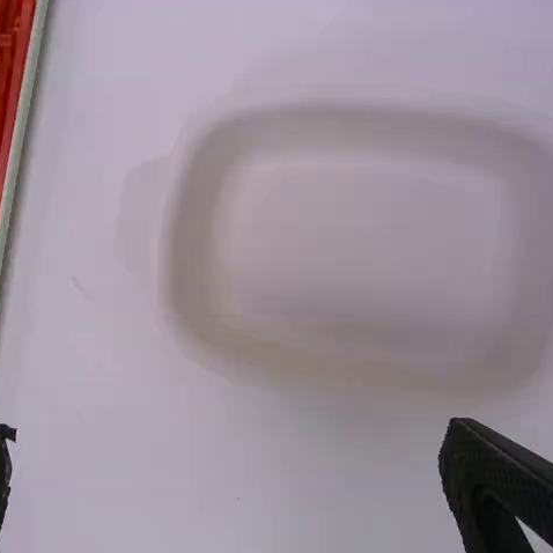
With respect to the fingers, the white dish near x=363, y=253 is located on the right.
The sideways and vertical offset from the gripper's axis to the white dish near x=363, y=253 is 7.3 centimetres to the right and 2.1 centimetres down.
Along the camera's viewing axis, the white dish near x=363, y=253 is 24.5 centimetres out.
